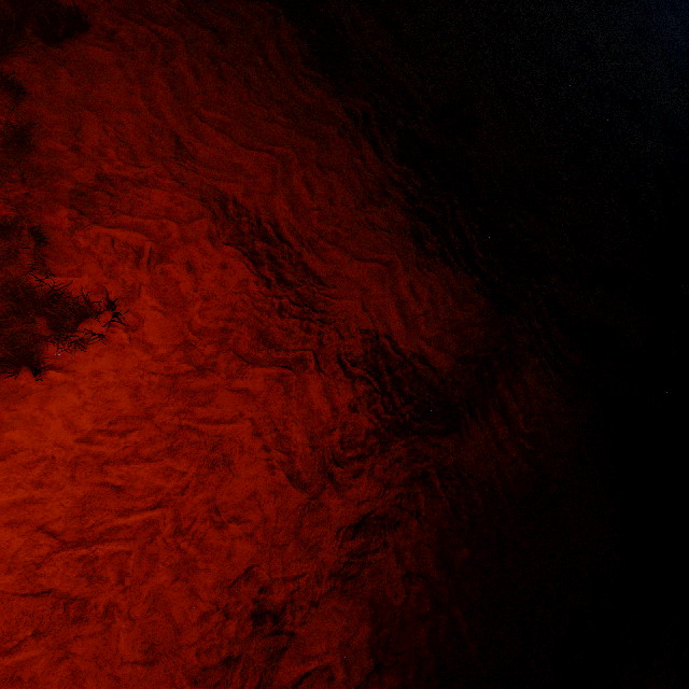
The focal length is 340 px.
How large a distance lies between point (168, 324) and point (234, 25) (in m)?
3.25

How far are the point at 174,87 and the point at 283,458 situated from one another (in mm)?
3224

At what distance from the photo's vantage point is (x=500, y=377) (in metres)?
3.47

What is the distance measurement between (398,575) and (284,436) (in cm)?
129

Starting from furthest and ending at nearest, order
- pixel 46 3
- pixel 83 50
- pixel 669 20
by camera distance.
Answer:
pixel 669 20
pixel 83 50
pixel 46 3

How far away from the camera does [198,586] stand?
1.98 meters

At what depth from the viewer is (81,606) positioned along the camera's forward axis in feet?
5.84

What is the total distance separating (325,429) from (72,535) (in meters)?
1.56

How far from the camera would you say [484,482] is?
303cm

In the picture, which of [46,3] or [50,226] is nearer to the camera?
[50,226]

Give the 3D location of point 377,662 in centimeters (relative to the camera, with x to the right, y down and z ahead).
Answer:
(22, 208, 226)

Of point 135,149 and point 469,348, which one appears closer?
point 135,149

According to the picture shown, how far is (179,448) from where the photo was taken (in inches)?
85.3

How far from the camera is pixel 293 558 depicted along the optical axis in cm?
224

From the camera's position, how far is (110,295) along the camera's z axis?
7.41 feet

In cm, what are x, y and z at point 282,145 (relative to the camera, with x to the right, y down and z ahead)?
(-58, -187, 324)

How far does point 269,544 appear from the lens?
2209mm

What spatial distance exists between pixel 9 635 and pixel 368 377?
2448 millimetres

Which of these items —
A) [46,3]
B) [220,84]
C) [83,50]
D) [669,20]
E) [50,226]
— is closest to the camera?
[50,226]

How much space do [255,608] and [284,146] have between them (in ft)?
11.9

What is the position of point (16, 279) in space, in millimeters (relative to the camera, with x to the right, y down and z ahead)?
(-1970, -391, 2070)

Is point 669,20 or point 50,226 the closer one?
point 50,226

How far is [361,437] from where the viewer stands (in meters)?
2.67
